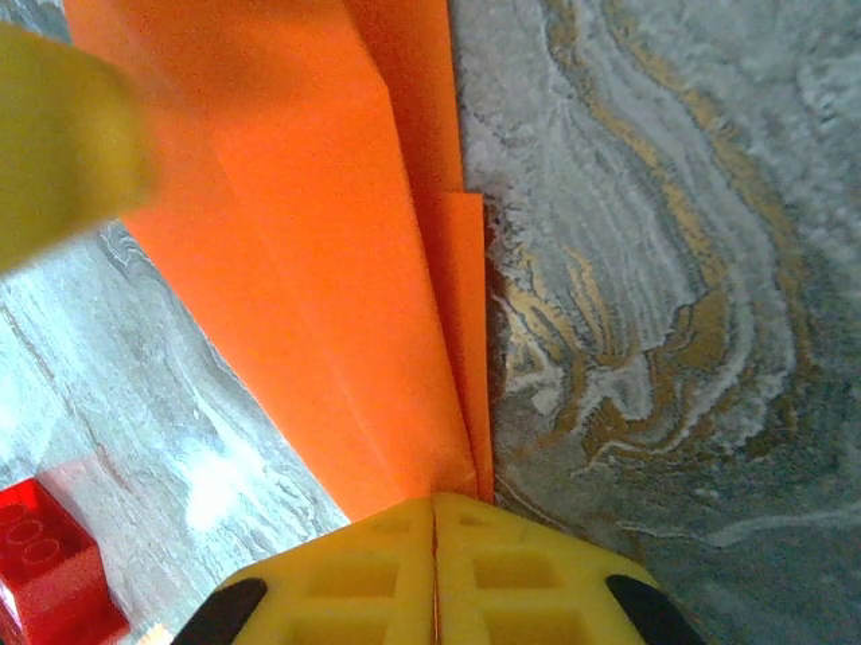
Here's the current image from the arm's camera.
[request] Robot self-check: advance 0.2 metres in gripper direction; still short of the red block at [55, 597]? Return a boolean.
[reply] False
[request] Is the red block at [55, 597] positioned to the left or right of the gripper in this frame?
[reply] My answer: left.
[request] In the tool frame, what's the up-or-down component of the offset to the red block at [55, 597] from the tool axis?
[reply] Go 0.127 metres down.
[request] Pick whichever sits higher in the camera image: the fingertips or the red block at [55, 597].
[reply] The fingertips are higher in the camera image.
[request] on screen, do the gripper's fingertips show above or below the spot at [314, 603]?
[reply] The gripper's fingertips appear above the spot at [314, 603] in the photo.
